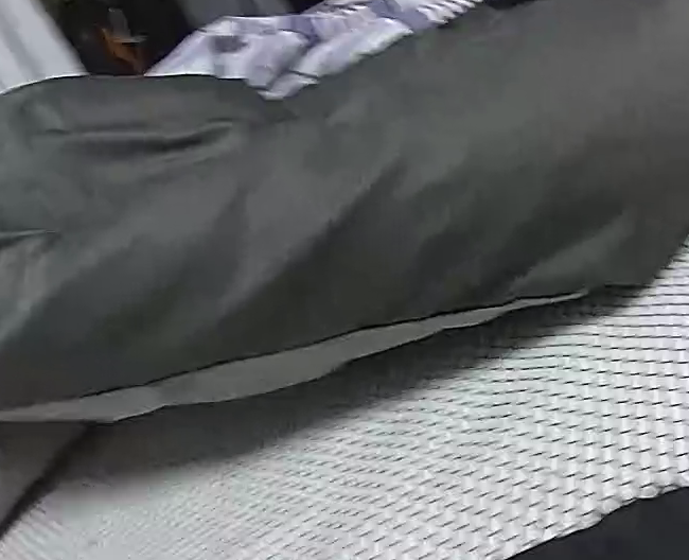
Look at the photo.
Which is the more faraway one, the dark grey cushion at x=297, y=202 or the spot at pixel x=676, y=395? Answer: the dark grey cushion at x=297, y=202
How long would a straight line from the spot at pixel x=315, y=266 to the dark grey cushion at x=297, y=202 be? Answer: 1.5 inches
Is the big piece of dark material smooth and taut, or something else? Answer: Creased and slightly rumpled
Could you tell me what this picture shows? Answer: A dark grey piece of fabric lies across a white textured surface, with some pale purple and white cloth behind it.
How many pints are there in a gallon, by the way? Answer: There are 8 pints in a gallon.
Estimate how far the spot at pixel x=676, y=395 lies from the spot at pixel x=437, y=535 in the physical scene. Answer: 5.7 inches
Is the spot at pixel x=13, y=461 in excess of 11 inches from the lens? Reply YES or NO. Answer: YES
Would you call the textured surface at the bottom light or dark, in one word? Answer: Light
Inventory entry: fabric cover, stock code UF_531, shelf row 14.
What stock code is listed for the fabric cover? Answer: The stock code is UF_531.
